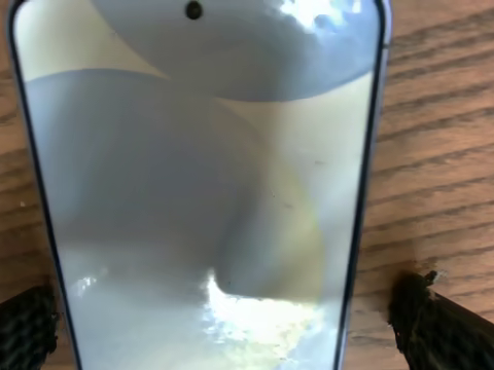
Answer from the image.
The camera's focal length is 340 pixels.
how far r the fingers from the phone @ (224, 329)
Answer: 0.8 centimeters
